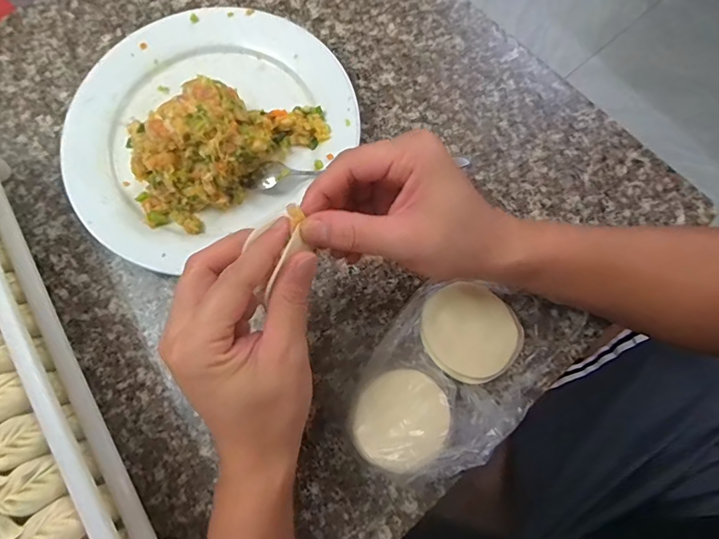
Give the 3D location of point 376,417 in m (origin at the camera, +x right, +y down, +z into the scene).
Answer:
(0.012, 0.102, 0.318)

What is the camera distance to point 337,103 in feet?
1.30

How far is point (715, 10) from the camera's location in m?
1.29

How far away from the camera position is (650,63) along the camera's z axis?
1255 millimetres

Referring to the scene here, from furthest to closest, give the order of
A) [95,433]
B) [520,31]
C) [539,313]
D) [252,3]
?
[520,31]
[252,3]
[539,313]
[95,433]

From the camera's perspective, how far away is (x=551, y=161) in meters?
0.40

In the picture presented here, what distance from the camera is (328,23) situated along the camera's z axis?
0.45 metres

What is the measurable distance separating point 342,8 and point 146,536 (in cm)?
47.1

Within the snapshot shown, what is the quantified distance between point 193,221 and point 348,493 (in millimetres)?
246

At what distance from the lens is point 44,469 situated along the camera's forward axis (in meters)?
0.28

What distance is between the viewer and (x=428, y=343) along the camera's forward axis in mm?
354

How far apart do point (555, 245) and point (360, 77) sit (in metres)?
0.25

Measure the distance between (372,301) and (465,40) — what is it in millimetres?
269

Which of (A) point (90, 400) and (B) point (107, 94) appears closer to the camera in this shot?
(A) point (90, 400)

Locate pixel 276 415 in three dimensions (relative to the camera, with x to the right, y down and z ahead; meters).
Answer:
(-0.047, 0.082, 0.259)

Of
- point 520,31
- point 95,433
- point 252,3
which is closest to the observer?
point 95,433

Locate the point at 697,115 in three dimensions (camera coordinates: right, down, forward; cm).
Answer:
(90.8, -41.3, 123.5)

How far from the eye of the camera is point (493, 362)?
0.35 metres

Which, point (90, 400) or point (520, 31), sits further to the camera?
point (520, 31)

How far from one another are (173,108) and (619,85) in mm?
1328

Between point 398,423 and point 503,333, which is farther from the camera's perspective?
point 503,333

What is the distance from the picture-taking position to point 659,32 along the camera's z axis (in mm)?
1261

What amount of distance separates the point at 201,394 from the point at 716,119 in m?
1.51
